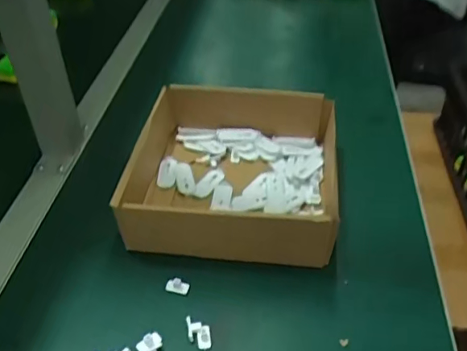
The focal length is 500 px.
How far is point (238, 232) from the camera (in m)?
0.506
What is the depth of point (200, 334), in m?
0.408
